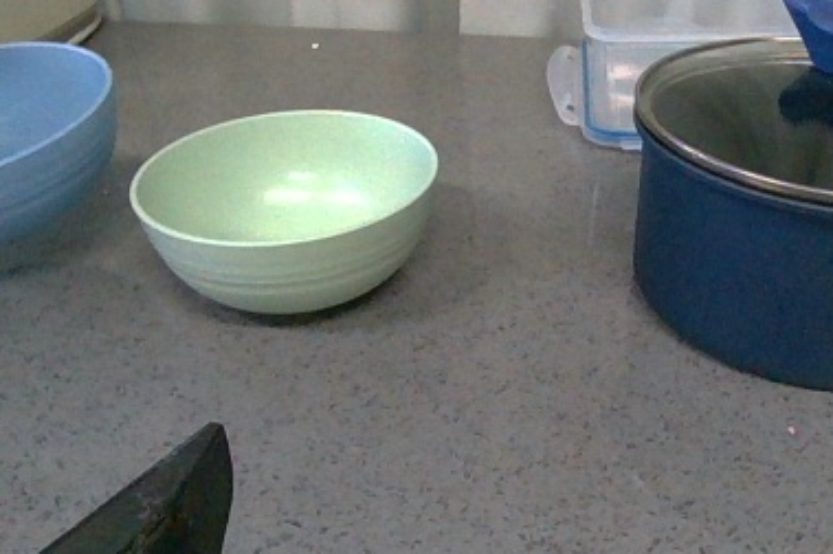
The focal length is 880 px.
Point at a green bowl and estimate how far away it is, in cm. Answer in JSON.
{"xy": [284, 214], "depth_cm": 44.2}
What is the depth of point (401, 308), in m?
0.40
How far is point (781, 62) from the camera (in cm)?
40.5
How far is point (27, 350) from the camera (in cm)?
37.2
